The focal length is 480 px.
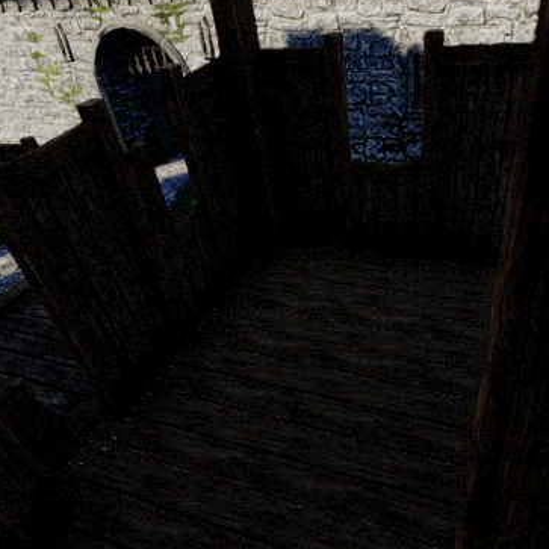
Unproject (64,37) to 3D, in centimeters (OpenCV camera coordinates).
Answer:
(-891, -1017, 2358)

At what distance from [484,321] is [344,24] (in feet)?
53.3

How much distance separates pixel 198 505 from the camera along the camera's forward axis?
3333 millimetres

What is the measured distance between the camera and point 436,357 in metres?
4.06

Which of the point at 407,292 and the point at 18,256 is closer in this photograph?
the point at 18,256

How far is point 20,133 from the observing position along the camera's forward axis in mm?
28747

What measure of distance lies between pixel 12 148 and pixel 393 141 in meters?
14.8

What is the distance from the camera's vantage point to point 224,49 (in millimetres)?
4855

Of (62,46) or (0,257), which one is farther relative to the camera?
(62,46)

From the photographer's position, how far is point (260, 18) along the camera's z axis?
19055 mm

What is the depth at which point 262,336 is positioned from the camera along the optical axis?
4.70 m

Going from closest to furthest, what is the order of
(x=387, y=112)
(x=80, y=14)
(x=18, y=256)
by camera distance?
(x=18, y=256) < (x=387, y=112) < (x=80, y=14)

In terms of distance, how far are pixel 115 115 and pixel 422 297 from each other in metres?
23.3

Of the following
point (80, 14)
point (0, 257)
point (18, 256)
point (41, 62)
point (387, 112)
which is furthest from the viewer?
point (41, 62)

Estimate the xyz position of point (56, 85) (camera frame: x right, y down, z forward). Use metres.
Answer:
(-10.10, -8.79, 25.55)

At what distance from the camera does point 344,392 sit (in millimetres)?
3933

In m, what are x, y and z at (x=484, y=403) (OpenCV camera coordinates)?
(0.37, 0.22, 0.78)

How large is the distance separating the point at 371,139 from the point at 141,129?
12987 millimetres

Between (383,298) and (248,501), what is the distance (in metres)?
2.44

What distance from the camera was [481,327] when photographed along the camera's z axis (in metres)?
4.27

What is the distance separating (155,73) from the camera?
25.6m

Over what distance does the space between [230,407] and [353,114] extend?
17.3 m
